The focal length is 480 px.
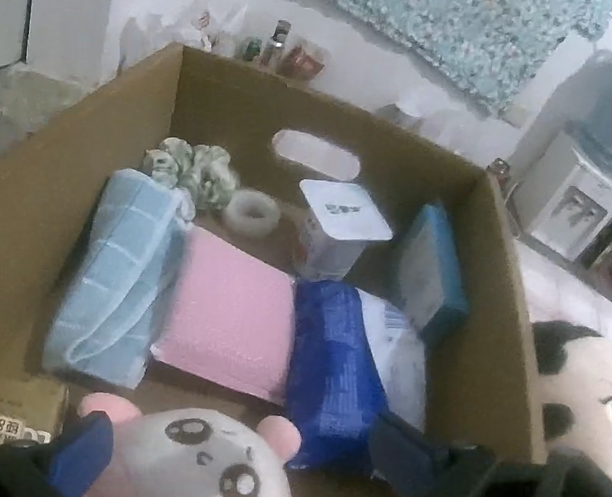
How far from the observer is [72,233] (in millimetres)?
288

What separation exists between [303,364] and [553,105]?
1680 millimetres

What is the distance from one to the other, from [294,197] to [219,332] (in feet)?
0.619

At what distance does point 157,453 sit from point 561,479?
0.150 m

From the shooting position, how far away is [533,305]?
50.1 cm

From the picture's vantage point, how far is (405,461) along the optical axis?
0.366ft

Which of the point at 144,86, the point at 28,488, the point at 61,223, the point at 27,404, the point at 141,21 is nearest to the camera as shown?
the point at 28,488

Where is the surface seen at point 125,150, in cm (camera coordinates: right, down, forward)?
(-12.7, -7.3, 32.8)

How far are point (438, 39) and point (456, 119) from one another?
0.302m

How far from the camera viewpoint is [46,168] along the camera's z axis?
227 millimetres

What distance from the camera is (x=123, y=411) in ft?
0.672

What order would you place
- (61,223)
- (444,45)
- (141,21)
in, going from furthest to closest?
(444,45) → (141,21) → (61,223)

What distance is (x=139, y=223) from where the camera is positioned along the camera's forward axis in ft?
0.950

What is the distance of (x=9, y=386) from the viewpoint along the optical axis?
20.4 cm

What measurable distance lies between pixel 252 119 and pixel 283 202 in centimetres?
7.8

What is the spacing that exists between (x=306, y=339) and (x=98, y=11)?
118.3 cm

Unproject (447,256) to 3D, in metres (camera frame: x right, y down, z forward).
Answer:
(0.105, 0.004, 0.348)

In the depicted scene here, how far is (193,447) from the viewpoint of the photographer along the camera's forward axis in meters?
0.179

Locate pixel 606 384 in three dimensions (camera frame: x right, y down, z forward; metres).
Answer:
(0.193, 0.077, 0.256)

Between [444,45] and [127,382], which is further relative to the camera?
[444,45]

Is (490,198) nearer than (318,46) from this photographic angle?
Yes

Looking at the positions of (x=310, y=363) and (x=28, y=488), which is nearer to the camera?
(x=28, y=488)

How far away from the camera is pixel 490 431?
22.6cm
